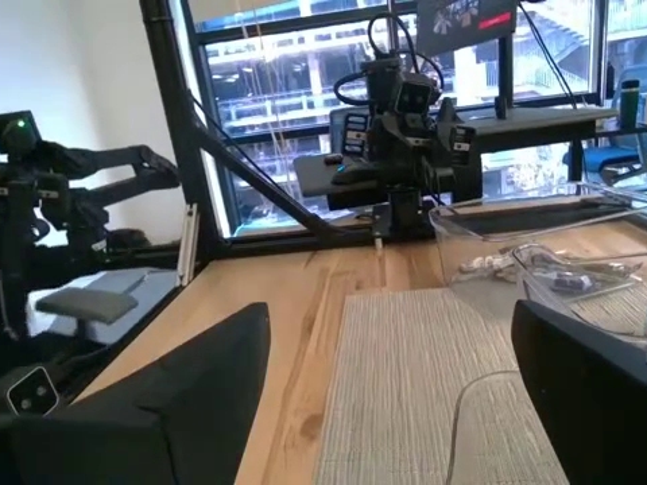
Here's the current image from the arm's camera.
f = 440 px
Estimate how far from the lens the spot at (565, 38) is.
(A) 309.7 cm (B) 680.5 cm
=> A
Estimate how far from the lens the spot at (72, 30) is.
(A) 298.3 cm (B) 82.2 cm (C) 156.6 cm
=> A
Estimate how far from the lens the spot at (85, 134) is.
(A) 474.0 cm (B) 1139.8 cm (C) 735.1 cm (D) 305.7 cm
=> D
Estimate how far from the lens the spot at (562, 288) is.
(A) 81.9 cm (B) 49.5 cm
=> B
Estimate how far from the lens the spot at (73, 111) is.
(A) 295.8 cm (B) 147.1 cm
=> A
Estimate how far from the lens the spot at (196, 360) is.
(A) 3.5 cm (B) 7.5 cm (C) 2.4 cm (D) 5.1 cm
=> B
